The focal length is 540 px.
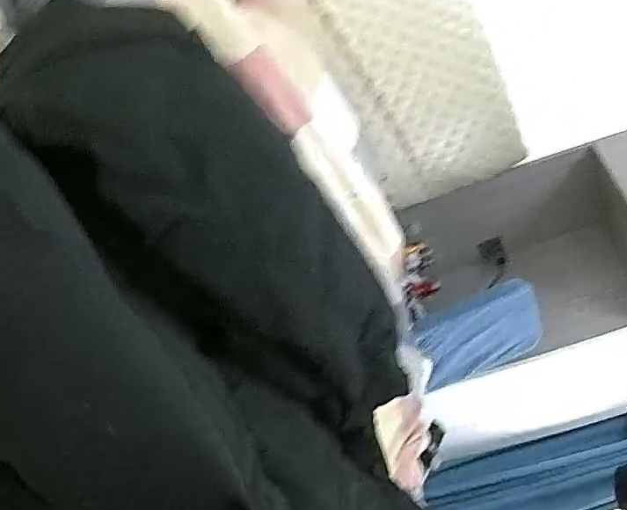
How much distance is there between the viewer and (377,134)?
4.792 ft

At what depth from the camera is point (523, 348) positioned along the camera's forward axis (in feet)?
5.079

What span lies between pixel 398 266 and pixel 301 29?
0.607m

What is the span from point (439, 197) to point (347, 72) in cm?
53.0

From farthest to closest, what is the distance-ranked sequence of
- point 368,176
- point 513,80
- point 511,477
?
point 511,477 > point 513,80 > point 368,176

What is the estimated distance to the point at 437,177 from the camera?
1591 millimetres

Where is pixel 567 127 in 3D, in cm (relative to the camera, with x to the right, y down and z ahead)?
(81.6, -43.4, 156.6)

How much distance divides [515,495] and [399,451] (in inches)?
58.29

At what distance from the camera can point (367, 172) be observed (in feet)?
3.988

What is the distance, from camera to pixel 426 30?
1.248 m

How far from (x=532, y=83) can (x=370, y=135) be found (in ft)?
1.731

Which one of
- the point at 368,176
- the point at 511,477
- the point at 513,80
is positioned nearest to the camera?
the point at 368,176

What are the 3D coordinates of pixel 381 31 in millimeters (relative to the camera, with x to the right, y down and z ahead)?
(181, -548, 1241)

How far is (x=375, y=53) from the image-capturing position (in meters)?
1.284

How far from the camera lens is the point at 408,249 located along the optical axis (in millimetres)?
1755

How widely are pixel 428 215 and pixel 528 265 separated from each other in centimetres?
41.6

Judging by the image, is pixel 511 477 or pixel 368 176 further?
pixel 511 477

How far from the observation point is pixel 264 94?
2.786 feet

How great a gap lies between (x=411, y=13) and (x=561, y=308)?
1020mm

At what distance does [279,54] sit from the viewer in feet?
3.205

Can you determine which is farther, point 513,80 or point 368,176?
point 513,80

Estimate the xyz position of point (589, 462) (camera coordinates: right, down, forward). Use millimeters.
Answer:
(1187, 776, 1926)
